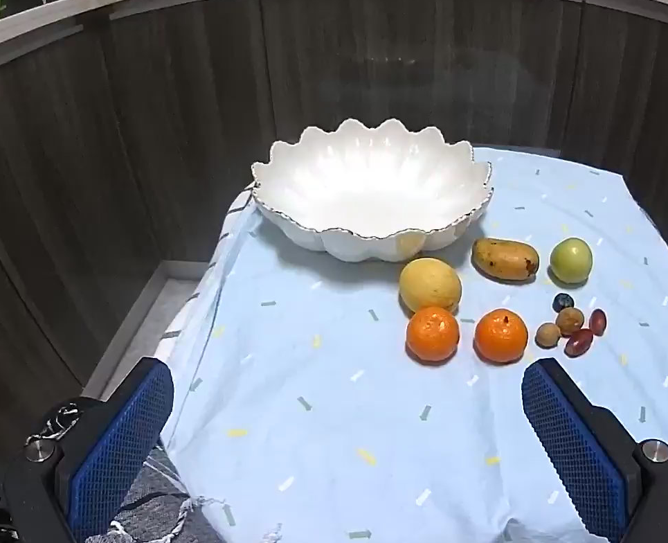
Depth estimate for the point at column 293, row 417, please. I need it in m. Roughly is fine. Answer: 0.32 m
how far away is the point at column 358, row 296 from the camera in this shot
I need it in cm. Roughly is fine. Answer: 42 cm
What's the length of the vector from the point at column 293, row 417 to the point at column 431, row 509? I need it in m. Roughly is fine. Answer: 0.13 m
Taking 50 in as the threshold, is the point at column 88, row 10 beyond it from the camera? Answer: no
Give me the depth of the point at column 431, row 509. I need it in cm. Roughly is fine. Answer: 25 cm
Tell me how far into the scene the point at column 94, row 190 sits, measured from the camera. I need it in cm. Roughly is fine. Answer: 80 cm
